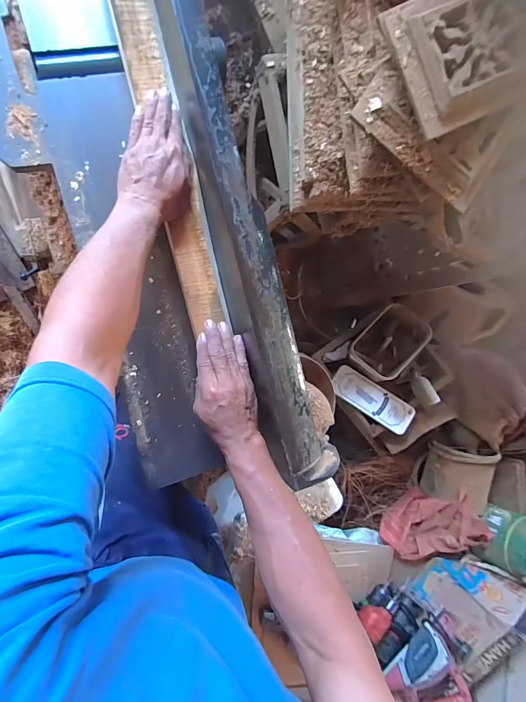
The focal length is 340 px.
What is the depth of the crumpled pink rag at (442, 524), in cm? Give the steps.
Endpoints: (379, 535), (480, 517)
Physical span ≈ 32.2 cm
Span in the image = √((480 − 379)² + (535 − 517)²) = 103 px
Distance = focal length × physical span / span in the image = 340 × 32.2 / 103 = 106.3 cm
